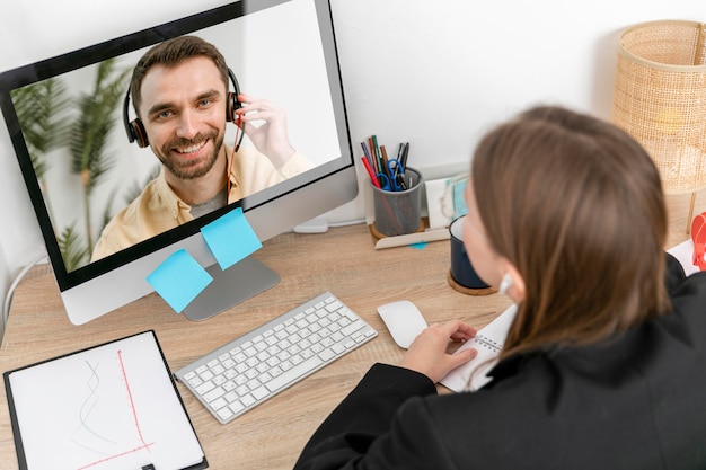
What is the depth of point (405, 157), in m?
1.49
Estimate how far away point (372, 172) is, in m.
1.48
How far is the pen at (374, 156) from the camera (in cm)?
148.3
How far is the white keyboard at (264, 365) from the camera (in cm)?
126.7
